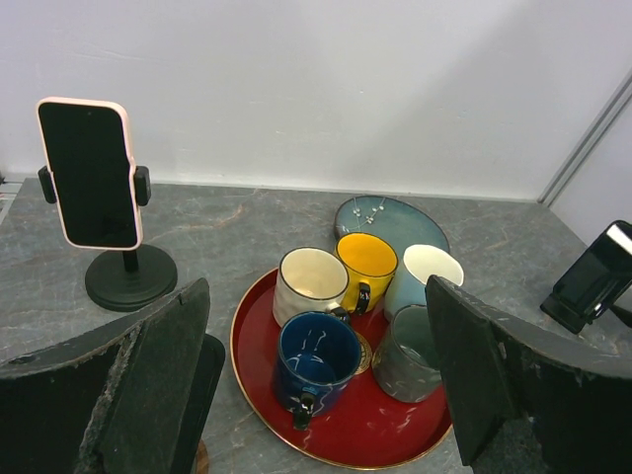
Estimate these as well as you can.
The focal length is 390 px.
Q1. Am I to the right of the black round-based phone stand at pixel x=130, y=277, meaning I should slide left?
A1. yes

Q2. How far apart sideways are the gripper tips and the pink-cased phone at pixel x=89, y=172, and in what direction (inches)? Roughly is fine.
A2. Roughly 9 inches to the left for the pink-cased phone at pixel x=89, y=172.

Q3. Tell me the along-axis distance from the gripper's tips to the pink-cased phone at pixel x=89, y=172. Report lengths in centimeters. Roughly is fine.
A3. Approx. 20 centimeters.

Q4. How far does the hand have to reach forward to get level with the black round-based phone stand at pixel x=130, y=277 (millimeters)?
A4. 199 millimeters ahead.

